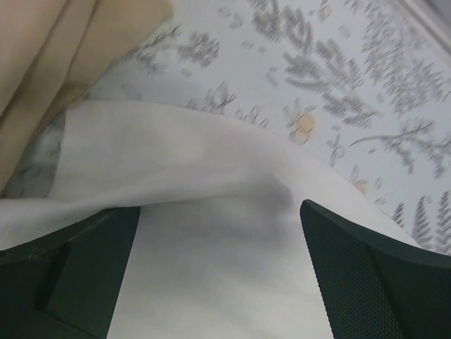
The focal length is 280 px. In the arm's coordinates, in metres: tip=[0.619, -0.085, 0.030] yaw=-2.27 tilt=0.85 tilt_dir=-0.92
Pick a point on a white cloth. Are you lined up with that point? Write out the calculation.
White cloth: at (220, 268)
Going straight down, the gripper lands at: (217, 205)
Offset right in the picture: about 0.002 m
Offset up in the picture: about -0.037 m
Picture right, in the arm's axes = (cos(yaw), sin(yaw)) = (cos(-2.27), sin(-2.27)) = (-0.644, -0.765)
Picture up, in the arm's axes = (-sin(yaw), cos(yaw)) = (0.765, -0.644)
Move = offset right * picture right + offset up * picture up = 0.002 * (-0.644, -0.765) + (-0.037) * (0.765, -0.644) = (-0.030, 0.022) m
Goal = tip + move = (0.619, -0.085) + (-0.030, 0.022) = (0.589, -0.063) m
Distance to move = sqrt((-0.030)^2 + 0.022^2) = 0.037 m
Lined up (within 0.02 m)? 0.037 >= 0.02, so no
